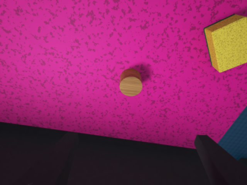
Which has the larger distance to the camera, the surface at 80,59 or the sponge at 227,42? surface at 80,59
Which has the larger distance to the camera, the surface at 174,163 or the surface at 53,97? surface at 174,163
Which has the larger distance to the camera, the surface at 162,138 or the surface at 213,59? surface at 162,138
